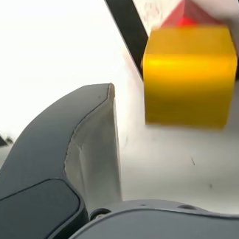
**Question:** Across, is the yellow cube seen at (189,83) bigger than 0.9 inches? Write 1 for yes and 0 for no.
**Answer:** 1

